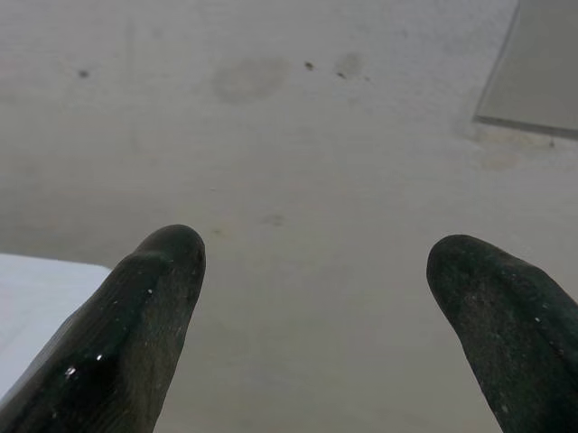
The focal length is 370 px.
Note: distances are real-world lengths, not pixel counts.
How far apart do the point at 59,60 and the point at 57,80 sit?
0.84 inches

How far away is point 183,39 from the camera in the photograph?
367 mm

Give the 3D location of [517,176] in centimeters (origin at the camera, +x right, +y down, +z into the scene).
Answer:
(25.6, -4.3, 41.3)

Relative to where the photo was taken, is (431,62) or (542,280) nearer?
(542,280)

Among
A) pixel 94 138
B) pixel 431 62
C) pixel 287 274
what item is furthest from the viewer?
pixel 287 274

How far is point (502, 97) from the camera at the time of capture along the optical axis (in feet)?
1.229

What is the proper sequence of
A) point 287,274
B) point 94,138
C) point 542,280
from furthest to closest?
1. point 287,274
2. point 94,138
3. point 542,280

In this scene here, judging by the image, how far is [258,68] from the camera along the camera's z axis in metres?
0.376

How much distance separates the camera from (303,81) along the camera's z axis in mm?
380

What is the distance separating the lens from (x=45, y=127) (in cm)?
41.9

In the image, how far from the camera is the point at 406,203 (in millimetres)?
436

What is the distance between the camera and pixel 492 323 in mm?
75

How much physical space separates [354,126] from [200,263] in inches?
13.09

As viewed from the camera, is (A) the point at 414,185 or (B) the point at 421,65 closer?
(B) the point at 421,65

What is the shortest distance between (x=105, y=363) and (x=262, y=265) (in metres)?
0.434

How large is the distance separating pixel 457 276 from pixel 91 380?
79 mm

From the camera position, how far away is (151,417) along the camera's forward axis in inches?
2.83

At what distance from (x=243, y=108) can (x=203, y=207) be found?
0.434 ft

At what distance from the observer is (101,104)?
1.321ft

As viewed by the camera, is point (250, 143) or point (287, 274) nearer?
point (250, 143)

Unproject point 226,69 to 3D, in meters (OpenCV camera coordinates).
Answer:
(-0.068, -0.149, 0.379)

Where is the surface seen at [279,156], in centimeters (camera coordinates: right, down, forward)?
(-1.4, -6.6, 41.8)

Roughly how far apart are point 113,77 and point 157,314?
395mm
